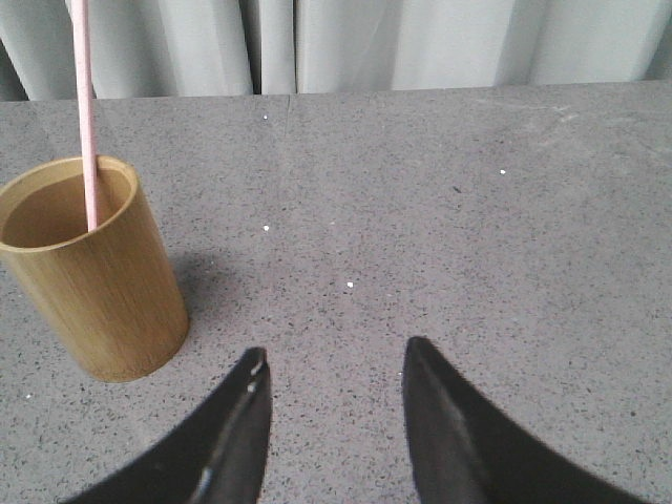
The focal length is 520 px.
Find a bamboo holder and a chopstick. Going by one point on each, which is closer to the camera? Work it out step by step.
Bamboo holder: at (88, 273), depth ≈ 27.3 cm
Chopstick: at (84, 111), depth ≈ 30.6 cm
Compare the depths: 27.3 < 30.6
Closer: bamboo holder
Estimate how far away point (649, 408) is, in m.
0.32
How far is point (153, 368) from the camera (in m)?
0.35
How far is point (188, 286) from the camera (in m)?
0.41
